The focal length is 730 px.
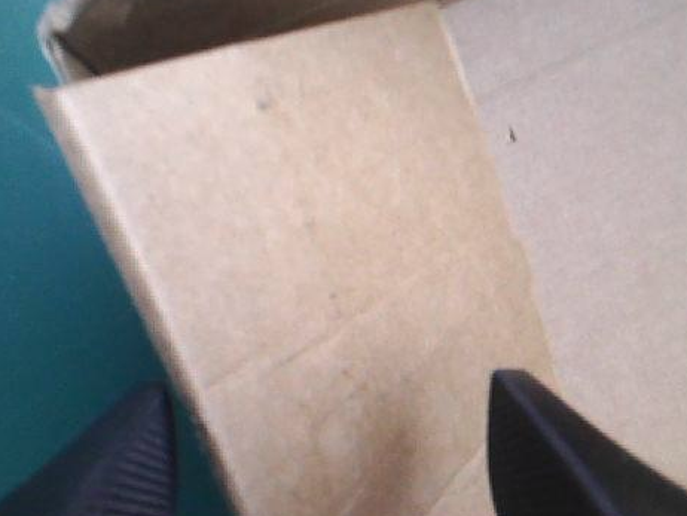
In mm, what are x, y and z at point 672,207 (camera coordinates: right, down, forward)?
(92, -14, 209)

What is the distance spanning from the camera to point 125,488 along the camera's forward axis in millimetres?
96

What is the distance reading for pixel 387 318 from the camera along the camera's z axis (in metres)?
0.140

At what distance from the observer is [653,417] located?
22.0 cm

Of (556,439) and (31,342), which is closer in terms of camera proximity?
(556,439)

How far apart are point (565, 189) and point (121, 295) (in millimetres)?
126

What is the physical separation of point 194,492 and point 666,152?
0.538 ft

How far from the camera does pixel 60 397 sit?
0.670 feet

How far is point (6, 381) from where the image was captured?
20.2 centimetres

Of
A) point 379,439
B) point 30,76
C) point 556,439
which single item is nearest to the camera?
point 556,439

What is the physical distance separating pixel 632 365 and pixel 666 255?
1.30 inches

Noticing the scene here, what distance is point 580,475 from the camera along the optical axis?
0.086 meters

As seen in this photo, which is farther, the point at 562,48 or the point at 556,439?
the point at 562,48

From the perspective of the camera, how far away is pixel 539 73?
19.9cm

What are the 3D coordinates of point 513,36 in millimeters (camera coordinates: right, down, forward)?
(45, -59, 197)

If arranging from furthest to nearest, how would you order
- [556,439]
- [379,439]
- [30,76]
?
[30,76] → [379,439] → [556,439]

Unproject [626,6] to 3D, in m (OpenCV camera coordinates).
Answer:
(0.076, -0.067, 0.199)

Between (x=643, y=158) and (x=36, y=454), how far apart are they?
0.616 feet

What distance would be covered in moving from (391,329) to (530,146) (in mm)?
87

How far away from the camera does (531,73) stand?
7.83 inches

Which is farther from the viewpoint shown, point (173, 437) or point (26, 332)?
point (26, 332)

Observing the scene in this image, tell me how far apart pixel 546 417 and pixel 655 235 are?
12.9cm

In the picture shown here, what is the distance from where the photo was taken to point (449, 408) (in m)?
0.154
